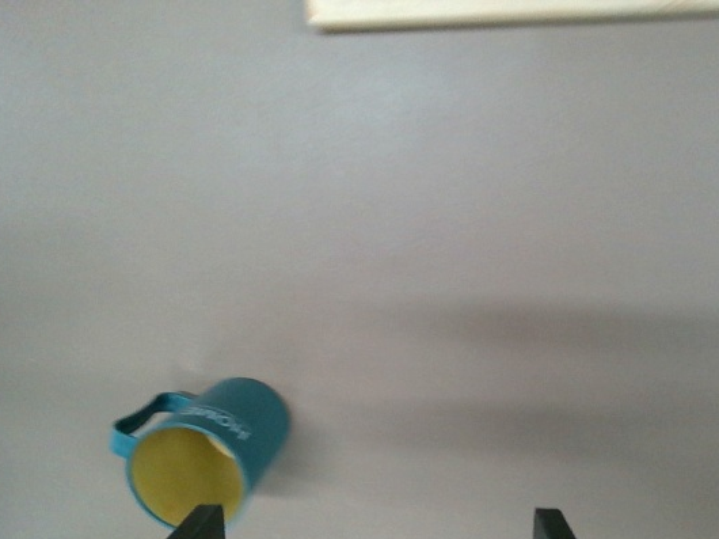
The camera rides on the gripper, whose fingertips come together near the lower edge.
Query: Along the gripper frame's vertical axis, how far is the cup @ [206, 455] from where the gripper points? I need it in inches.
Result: 2 down
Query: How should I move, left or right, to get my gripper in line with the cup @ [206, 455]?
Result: left
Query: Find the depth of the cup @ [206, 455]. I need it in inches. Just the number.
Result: 14
